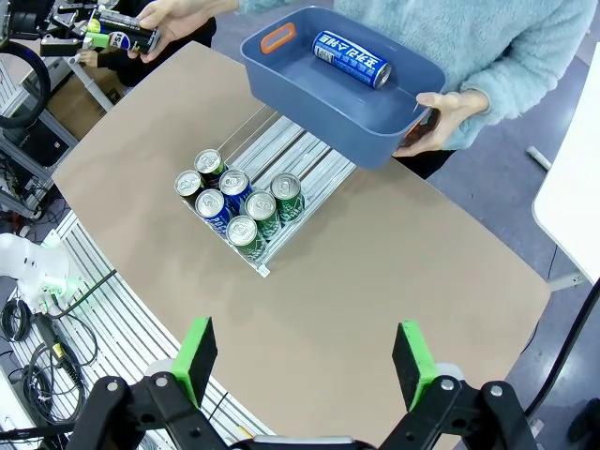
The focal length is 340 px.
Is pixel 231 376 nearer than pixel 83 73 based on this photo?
Yes

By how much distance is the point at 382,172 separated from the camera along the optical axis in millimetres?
705

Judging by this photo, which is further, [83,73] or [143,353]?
[83,73]

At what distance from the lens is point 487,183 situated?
1630mm

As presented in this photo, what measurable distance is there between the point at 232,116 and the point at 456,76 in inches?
20.48

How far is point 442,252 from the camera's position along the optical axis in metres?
0.65

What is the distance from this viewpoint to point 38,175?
1.53 m

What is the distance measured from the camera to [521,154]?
166.6 cm

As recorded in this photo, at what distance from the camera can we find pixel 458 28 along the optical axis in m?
0.43

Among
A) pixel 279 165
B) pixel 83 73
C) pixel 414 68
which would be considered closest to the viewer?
pixel 414 68

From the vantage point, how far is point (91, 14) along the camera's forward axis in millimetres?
364

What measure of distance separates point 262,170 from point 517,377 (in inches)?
62.14

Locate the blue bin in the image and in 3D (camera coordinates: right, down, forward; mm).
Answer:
(320, 109), at (28, -167, 434)

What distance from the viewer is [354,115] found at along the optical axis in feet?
1.67

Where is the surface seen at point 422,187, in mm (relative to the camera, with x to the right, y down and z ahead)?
(264, -97, 689)

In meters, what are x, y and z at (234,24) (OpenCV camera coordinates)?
(-0.456, -1.465, 2.029)

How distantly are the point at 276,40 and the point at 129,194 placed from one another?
19.51 inches

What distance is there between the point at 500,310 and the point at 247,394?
536 millimetres
